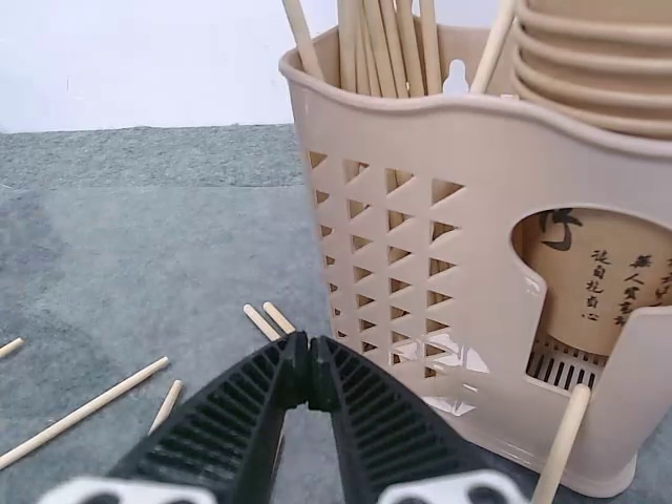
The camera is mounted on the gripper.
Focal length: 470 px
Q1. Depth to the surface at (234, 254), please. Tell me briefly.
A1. Roughly 33.4 cm.

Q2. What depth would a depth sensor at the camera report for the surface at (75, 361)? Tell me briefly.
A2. Around 27.8 cm.

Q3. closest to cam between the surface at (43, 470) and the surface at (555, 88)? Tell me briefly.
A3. I'd say the surface at (555, 88).

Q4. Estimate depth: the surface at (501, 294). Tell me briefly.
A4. Looks like 14.9 cm.

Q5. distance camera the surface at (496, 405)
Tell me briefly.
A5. I'd say 18.8 cm.

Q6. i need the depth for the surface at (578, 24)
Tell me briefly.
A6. It's 9.9 cm away.

